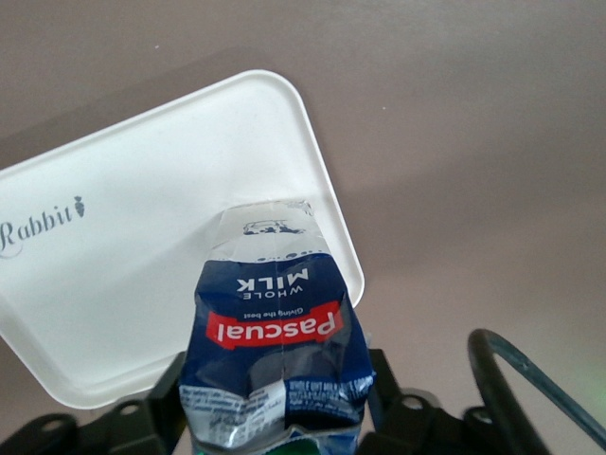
* **viewer distance to the point at [465, 281] (meters):** 0.347
* **range to the point at [354, 132] (meters):** 0.290
* **depth offset the point at [478, 103] relative to the point at [515, 423] (meters):** 0.201
* **the point at [305, 321] range from camera (meters):** 0.131
